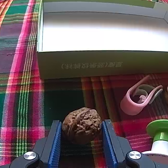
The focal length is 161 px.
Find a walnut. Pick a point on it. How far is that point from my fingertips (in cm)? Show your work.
Where the fingertips would meet: pixel (80, 125), depth ≈ 13.1 cm
Walnut: pixel (81, 125), depth ≈ 10.9 cm
Forward = object depth − fingertip depth = 10.9 − 13.1 = -2.2 cm
Right of the fingertips ≈ 0.1 cm
Down from the fingertips ≈ -0.6 cm
Distance = √(forward² + right² + down²) = √((-2.2)² + 0.1² + (-0.6)²) = 2.3 cm
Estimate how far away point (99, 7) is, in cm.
24.7
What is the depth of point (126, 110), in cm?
13.9
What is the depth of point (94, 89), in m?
0.158
